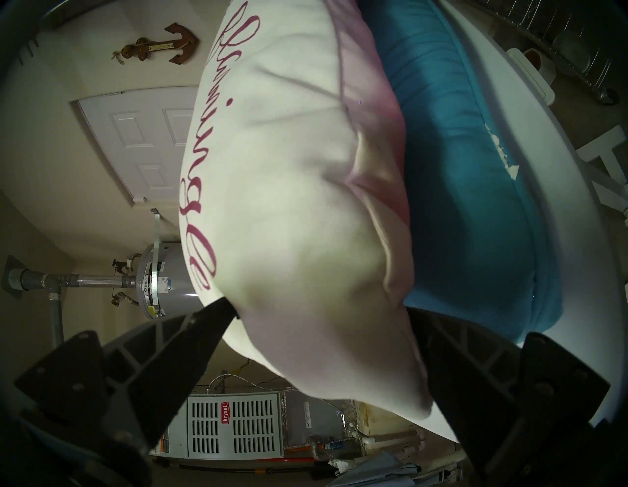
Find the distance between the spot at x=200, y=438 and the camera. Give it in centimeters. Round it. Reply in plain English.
From the viewpoint of this photo, the spot at x=200, y=438 is 112 centimeters away.
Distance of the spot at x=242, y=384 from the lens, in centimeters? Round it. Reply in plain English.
The distance from the camera to the spot at x=242, y=384 is 139 centimeters.
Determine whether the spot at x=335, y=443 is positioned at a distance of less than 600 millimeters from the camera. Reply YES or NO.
NO
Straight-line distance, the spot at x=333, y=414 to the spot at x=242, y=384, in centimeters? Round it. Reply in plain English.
Taking depth into account, the spot at x=333, y=414 and the spot at x=242, y=384 are 59 centimeters apart.
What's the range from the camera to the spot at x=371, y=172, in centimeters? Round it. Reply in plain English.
Seen from the camera, the spot at x=371, y=172 lies at a depth of 9 centimeters.
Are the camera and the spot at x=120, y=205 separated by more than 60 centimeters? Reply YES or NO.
YES
